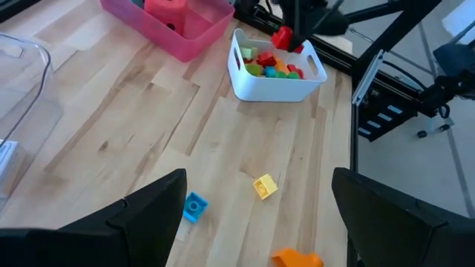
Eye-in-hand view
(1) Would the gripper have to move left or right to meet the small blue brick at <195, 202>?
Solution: left
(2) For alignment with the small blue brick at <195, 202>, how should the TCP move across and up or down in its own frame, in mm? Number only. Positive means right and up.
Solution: -77, -161
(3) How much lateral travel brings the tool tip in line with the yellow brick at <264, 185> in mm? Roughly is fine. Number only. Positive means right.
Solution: +30
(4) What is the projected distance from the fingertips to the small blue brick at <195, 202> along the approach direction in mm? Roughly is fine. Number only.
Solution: 206
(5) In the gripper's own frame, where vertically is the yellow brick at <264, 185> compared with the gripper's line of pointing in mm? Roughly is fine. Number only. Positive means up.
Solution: -158
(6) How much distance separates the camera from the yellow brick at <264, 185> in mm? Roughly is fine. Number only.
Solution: 400
